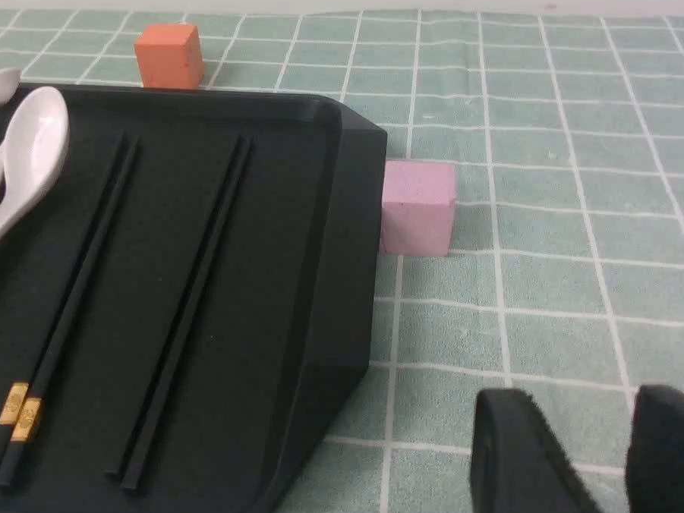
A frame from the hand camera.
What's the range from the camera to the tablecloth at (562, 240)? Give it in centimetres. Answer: It's roughly 38.3 cm from the lens.
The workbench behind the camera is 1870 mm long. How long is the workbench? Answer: 1870 mm
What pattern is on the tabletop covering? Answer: A white grid on green
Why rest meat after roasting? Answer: Resting lets the juices settle back into the meat, so less is lost when you carve it.
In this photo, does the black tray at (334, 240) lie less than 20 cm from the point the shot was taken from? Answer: no
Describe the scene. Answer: A black tray with dark chopsticks and a white spoon sits on the left of a green surface with white grid lines. An orange block is behind the tray and a pink block is beside it. Two black gripper fingers show at the bottom right.
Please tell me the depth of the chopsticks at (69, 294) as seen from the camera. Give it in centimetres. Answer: Maybe 34.3 cm.
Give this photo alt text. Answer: A black tray holding chopsticks and a white spoon sits on a green checked surface near an orange block and a pink block.
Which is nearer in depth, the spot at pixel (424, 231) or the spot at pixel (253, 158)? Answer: The spot at pixel (424, 231) is nearer.
